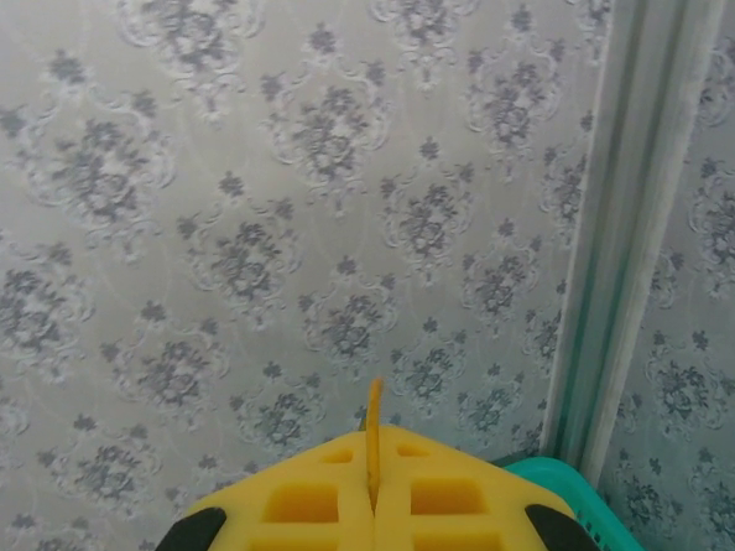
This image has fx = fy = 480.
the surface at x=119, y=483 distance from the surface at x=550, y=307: 0.34 m
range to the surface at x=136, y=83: 0.22 m
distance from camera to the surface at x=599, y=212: 0.34 m
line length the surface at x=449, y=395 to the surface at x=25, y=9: 0.35 m
